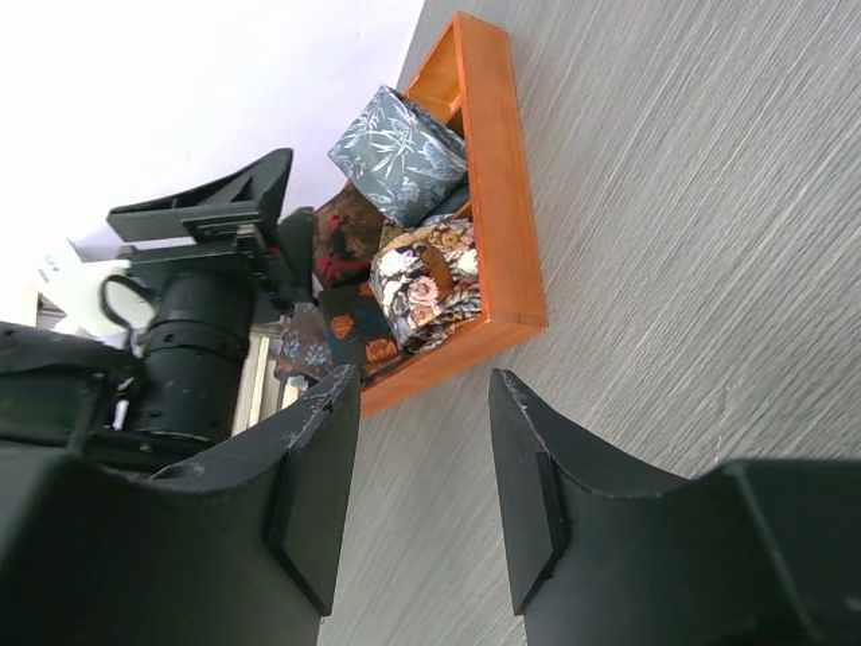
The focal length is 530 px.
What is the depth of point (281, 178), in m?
0.333
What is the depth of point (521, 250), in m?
0.353
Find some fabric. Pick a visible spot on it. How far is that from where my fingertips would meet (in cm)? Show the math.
Where the fingertips would meet: pixel (422, 386), depth ≈ 14.9 cm
Fabric: pixel (401, 158), depth ≈ 36.9 cm
Forward = object depth - fingertip depth = 36.9 - 14.9 = 22.0 cm
Right of the fingertips ≈ -1.9 cm
Down from the fingertips ≈ -13.3 cm
Total distance = sqrt(forward^2 + right^2 + down^2) = sqrt(22.0^2 + (-1.9)^2 + (-13.3)^2) = 25.8 cm
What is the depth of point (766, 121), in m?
0.231
